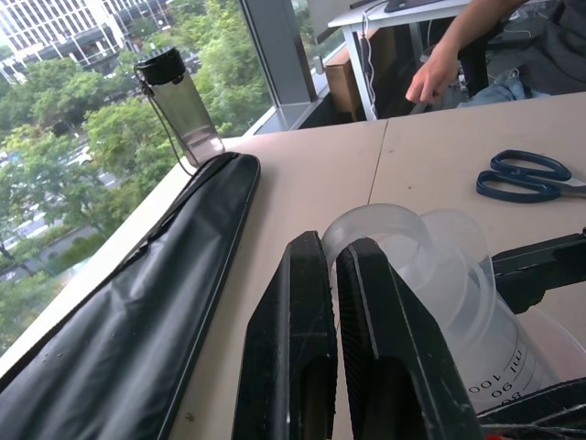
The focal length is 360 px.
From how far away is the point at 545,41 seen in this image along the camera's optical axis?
2.522 feet

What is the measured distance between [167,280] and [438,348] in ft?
1.092

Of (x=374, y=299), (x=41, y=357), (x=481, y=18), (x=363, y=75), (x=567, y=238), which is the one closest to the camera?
(x=374, y=299)

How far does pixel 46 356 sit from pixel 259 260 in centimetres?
21.2

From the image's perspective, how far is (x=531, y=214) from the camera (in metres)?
0.326

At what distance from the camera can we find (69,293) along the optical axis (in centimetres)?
43.9

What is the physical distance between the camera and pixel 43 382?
300 millimetres

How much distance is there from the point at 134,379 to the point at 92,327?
85 millimetres

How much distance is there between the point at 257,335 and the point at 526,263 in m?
0.123

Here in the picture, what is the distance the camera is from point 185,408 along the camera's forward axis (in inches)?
11.08

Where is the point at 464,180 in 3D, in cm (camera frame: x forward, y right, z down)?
(38.5, 17.6, -5.0)

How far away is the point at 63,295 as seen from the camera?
0.445 m

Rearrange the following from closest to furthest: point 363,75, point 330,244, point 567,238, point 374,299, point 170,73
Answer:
point 374,299, point 330,244, point 567,238, point 170,73, point 363,75

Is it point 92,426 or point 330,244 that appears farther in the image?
point 92,426

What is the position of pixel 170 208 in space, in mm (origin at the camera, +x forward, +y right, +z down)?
(458, -163, -23)

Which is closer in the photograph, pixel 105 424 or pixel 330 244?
pixel 330 244

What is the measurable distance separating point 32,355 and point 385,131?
477mm

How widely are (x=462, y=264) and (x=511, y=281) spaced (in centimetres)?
4.7

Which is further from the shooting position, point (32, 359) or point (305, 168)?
point (305, 168)

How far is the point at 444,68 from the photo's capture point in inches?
28.92

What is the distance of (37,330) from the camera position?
15.37 inches

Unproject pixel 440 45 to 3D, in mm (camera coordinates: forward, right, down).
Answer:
(762, 300, -386)

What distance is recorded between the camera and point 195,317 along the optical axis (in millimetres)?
318
